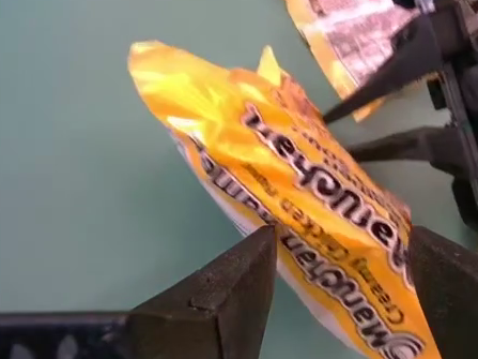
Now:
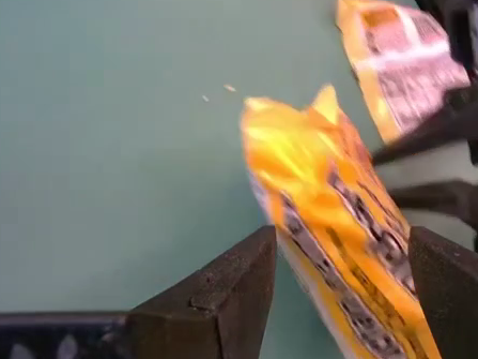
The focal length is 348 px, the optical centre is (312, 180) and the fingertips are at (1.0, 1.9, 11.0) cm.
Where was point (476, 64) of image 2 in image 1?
[415, 3]
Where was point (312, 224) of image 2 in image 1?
[226, 163]
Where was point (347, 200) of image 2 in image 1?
[266, 138]
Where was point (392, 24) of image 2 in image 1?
out of view
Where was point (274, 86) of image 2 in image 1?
[206, 52]
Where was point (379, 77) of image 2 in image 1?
[329, 39]
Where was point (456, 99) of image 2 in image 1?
[400, 41]
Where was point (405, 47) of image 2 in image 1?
[353, 5]
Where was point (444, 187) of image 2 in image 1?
[406, 134]
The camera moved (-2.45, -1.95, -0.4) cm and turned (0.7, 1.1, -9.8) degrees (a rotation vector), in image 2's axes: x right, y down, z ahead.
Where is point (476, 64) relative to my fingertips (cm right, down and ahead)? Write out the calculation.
Same point in image 1: (415, 3)
Lens distortion: small
With the camera's turn undone = (415, 3) rotated by (-0.7, -1.1, 9.8) degrees = (435, 29)
Parallax in x = 435 − 476 = -41 px
Pixels from centre = 435 − 312 = 123 px
Depth = (focal length × move right − pixels from centre × move ahead) ÷ parallax = (348 × (-2.45) − 123 × (-0.4)) ÷ (-41) = (-852.6 − (-49.2)) ÷ (-41) = -803.4 ÷ (-41) = 19.6 cm
Right of the camera ≈ 9.4 cm
Down from the camera ≈ -6.6 cm
From the fingertips = (right, down, depth) − fingertips = (9.4, -6.6, 19.6) − (1.0, 1.9, 11.0) = (8.4, -8.5, 8.6) cm
If I closed now, would that point be between the fingertips? no
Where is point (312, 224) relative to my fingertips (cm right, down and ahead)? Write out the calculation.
Same point in image 1: (226, 163)
Lens distortion: small
With the camera's turn undone = (226, 163) rotated by (-0.7, -1.1, 9.8) degrees = (223, 152)
Parallax in x = 223 − 312 = -89 px
Pixels from centre = 223 − 312 = -89 px
Depth = (focal length × move right − pixels from centre × move ahead) ÷ parallax = (348 × (-2.45) − (-89) × (-0.4)) ÷ (-89) = (-852.6 − 35.6) ÷ (-89) = -888.2 ÷ (-89) = 10.0 cm
Right of the camera = (x − centre x) × depth ÷ focal length = (312 − 312) × 10.0 ÷ 348 = 0.0 cm
Down from the camera = (y − centre y) × depth ÷ focal length = (224 − 180) × 10.0 ÷ 348 = 1.3 cm
From the fingertips = (right, down, depth) − fingertips = (0.0, 1.3, 10.0) − (1.0, 1.9, 11.0) = (-1.0, -0.6, -1.0) cm
If I closed now, would that point be between the fingertips? yes
